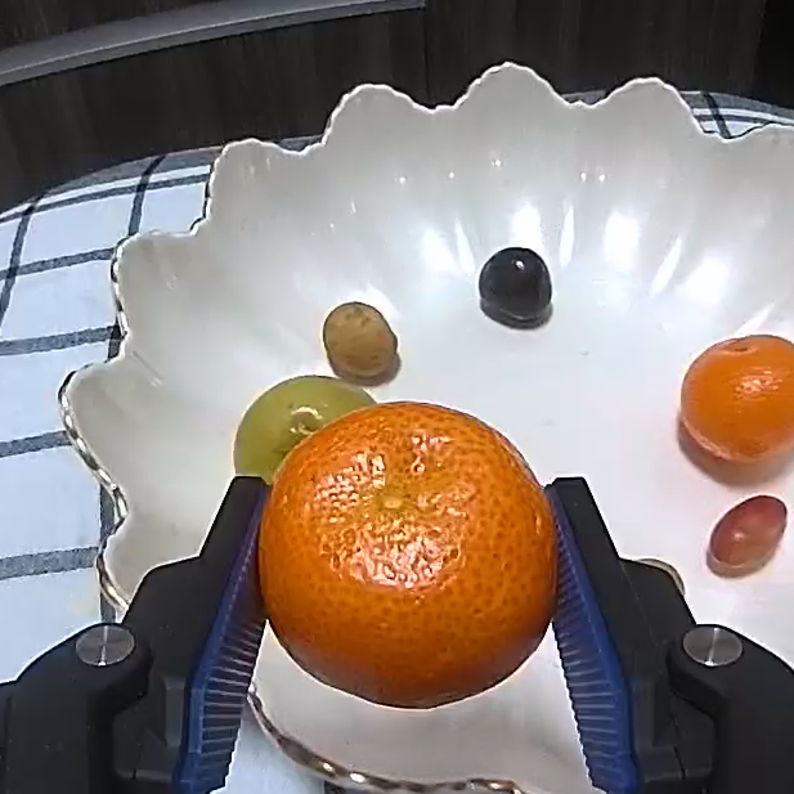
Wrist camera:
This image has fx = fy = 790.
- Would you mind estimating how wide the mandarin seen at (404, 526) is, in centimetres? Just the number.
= 4.0
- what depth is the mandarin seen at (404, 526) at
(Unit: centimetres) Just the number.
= 9.7
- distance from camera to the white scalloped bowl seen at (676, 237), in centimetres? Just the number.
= 31.1
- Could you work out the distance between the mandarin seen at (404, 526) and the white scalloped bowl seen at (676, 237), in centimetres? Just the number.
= 24.7
